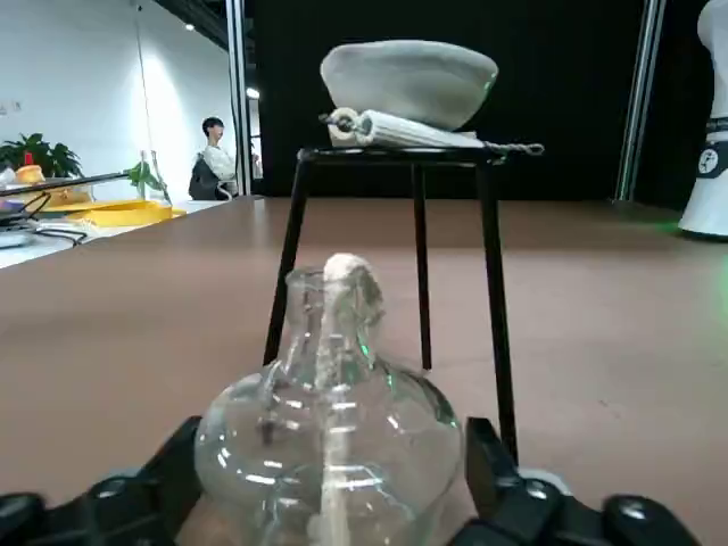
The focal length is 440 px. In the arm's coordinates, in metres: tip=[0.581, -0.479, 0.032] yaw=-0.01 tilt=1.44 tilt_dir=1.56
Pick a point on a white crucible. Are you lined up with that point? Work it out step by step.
White crucible: at (408, 80)
Going straight down, the gripper lands at: (345, 501)
Error right in the image ≈ 0.023 m
Error up in the image ≈ 0.016 m
Image right, in the arm's axes = (cos(yaw), sin(yaw)) = (cos(-0.01), sin(-0.01)) = (1.000, -0.010)
Image up, in the arm's axes = (-sin(yaw), cos(yaw)) = (0.010, 1.000)
Move = error right × image right + error up × image up = 0.023 × (1.000, -0.010) + 0.016 × (0.010, 1.000) = (0.023, 0.016) m
Goal = tip + move = (0.581, -0.479) + (0.023, 0.016) = (0.604, -0.463) m
Length of the move = √(0.023² + 0.016²) = 0.028 m
Lined up (within 0.02 m)? 0.028 ≥ 0.02, so no
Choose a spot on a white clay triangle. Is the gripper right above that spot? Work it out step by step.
White clay triangle: at (398, 130)
Going straight down, the gripper lands at: (345, 501)
Error right in the image ≈ 0.020 m
Error up in the image ≈ 0.011 m
Image right, in the arm's axes = (cos(yaw), sin(yaw)) = (cos(-0.01), sin(-0.01)) = (1.000, -0.010)
Image up, in the arm's axes = (-sin(yaw), cos(yaw)) = (0.010, 1.000)
Move = error right × image right + error up × image up = 0.020 × (1.000, -0.010) + 0.011 × (0.010, 1.000) = (0.020, 0.011) m
Goal = tip + move = (0.581, -0.479) + (0.020, 0.011) = (0.601, -0.468) m
Length of the move = √(0.020² + 0.011²) = 0.023 m
Lined up (within 0.02 m)? 0.023 ≥ 0.02, so no
